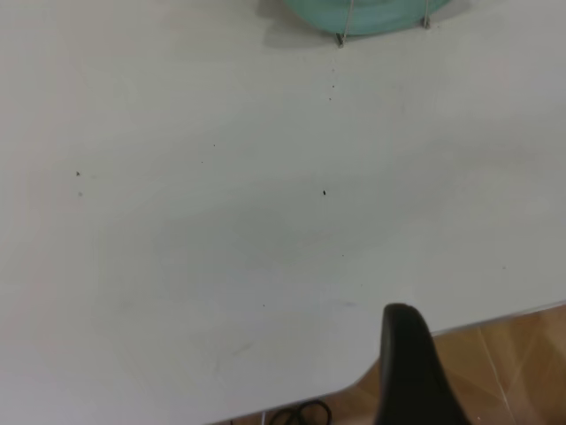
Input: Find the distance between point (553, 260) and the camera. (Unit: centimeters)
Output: approximately 43 cm
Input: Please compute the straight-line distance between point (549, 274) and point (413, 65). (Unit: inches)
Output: approximately 9 in
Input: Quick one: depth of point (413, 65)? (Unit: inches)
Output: approximately 20 in
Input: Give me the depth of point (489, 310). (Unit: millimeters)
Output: approximately 413 mm
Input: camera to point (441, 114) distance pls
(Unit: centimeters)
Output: approximately 48 cm
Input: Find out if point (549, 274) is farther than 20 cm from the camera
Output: yep
